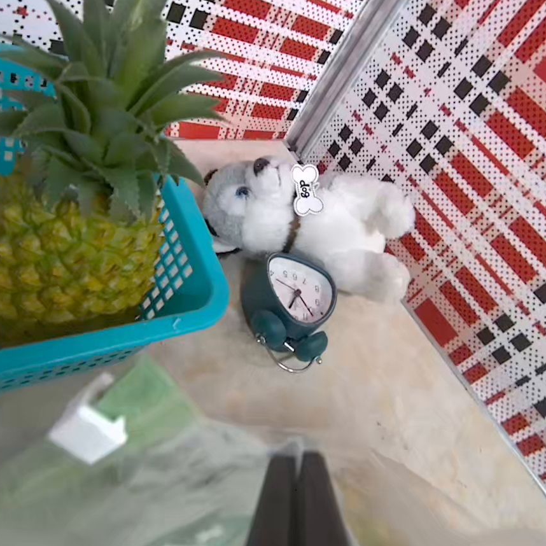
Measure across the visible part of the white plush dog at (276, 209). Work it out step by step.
Real size ≈ 20.7 cm
Opposite edges: (205, 189), (385, 242)
Size in pixels = √((385 − 205)² + (242 − 189)²) = 188 px
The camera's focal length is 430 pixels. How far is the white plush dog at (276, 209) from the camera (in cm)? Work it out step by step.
Distance = focal length × real size / size in pixels = 430 × 20.7 / 188 = 47.3 cm
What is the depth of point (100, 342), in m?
0.24
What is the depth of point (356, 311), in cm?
54.4
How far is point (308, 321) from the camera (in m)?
0.42
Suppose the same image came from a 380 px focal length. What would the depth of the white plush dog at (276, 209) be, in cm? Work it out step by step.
Distance = focal length × real size / size in pixels = 380 × 20.7 / 188 = 41.8 cm
